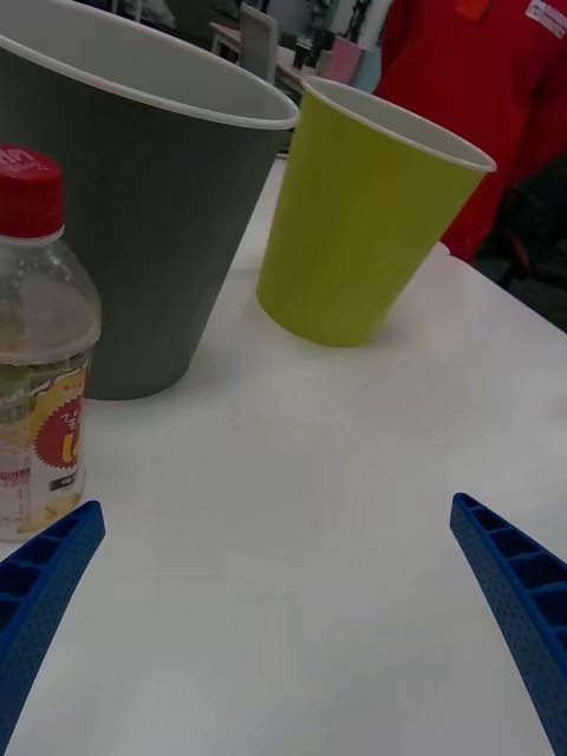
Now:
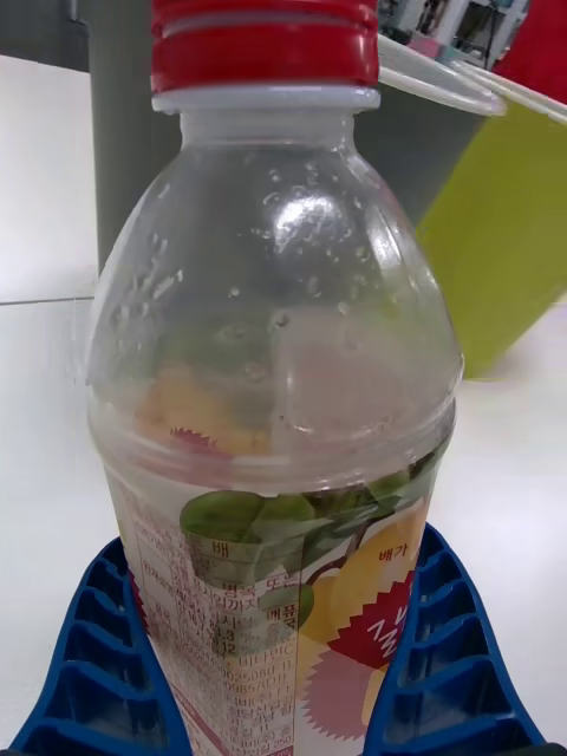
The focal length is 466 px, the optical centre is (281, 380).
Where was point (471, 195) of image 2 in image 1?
[320, 187]
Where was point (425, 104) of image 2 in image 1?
[206, 121]
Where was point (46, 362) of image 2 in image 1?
out of view
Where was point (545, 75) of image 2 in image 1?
[427, 80]
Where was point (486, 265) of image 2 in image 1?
[340, 245]
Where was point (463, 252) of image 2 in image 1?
[321, 235]
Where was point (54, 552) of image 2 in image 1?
out of view
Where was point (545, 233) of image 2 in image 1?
[380, 216]
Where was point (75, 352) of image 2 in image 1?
out of view
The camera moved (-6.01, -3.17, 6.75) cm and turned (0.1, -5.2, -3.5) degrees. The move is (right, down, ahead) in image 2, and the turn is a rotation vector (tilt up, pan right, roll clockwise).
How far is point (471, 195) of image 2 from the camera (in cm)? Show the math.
Match in image 1: (320, 187)
Lens distortion: small
Corrected for the turn = (320, 187) rotated by (-0.1, 5.2, 3.5) degrees = (375, 190)
Disparity in x = 375 − 471 = -96 px
Pixels from centre = 375 − 281 = 94 px
Depth = (focal length × move right − pixels from centre × move ahead) / disparity = (466 × (-6.01) − 94 × 6.75) / (-96) = (-2800.66 − 634.5) / (-96) = -3435.16 / (-96) = 35.8 cm
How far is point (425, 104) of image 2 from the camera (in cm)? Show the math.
Match in image 1: (206, 121)
Lens distortion: small
Corrected for the turn = (206, 121) rotated by (-0.1, 5.2, 3.5) degrees = (265, 122)
Disparity in x = 265 − 425 = -160 px
Pixels from centre = 265 − 281 = -16 px
Depth = (focal length × move right − pixels from centre × move ahead) / disparity = (466 × (-6.01) − (-16) × 6.75) / (-160) = (-2800.66 − (-108)) / (-160) = -2692.66 / (-160) = 16.8 cm
